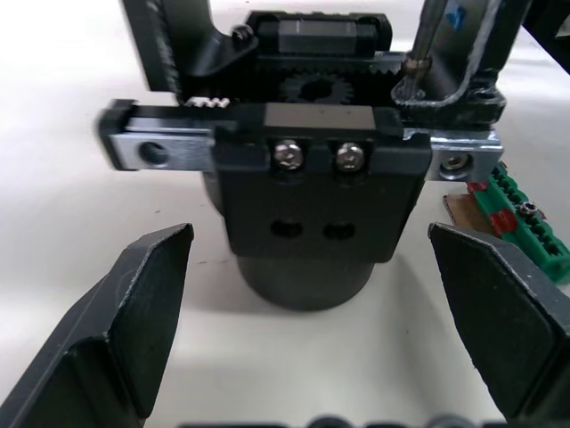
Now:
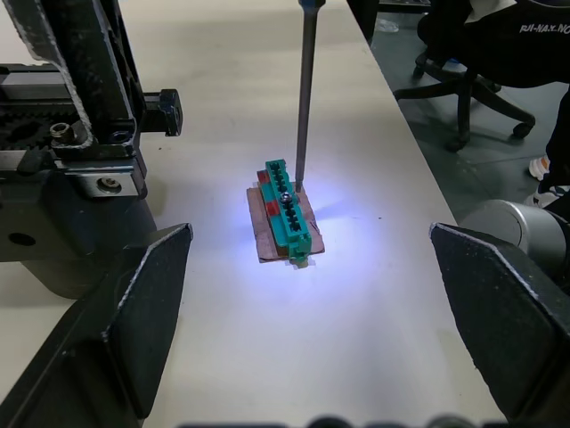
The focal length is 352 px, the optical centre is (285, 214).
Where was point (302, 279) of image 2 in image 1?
hidden
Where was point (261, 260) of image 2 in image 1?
hidden
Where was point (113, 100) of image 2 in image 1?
[500, 39]
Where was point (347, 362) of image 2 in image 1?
out of view
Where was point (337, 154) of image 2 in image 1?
[543, 162]
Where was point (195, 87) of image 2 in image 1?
hidden
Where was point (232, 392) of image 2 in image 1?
out of view
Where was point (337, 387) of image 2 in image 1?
out of view
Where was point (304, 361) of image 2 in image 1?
out of view
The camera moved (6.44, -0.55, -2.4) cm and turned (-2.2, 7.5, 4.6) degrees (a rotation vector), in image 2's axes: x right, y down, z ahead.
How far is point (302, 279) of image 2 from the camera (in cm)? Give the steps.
Match in image 1: hidden, so can't triangulate
Estimated depth: about 14.4 cm
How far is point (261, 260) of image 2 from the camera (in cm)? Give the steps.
Match in image 1: hidden, so can't triangulate
Estimated depth: about 14.9 cm
